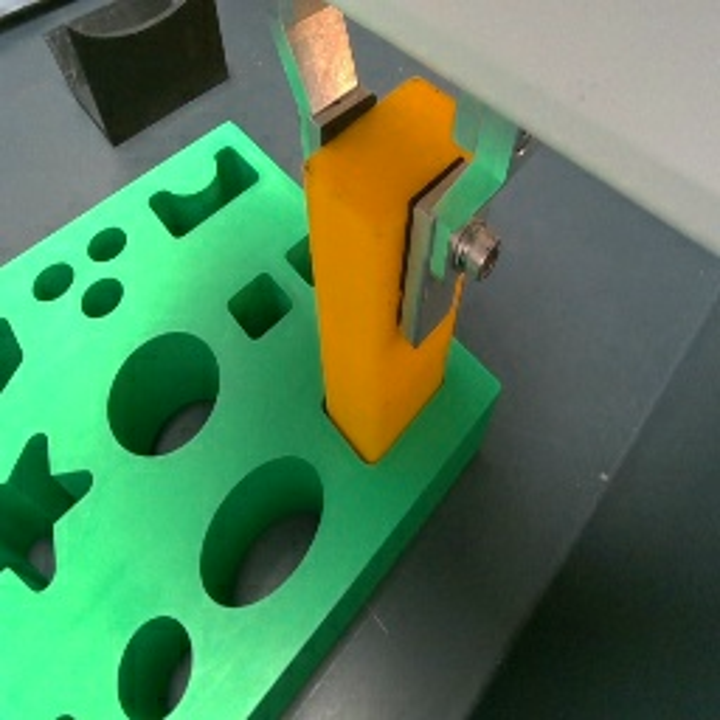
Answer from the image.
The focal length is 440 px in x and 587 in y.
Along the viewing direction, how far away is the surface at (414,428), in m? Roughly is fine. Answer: 0.20 meters or so.
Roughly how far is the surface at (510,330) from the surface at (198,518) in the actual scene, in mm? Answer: I'd say 208 millimeters.
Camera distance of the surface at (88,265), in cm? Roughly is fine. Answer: It's roughly 25 centimeters from the lens.
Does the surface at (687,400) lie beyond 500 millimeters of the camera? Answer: No.
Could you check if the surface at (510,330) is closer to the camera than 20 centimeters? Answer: No.
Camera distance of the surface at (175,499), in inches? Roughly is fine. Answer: Around 7 inches.
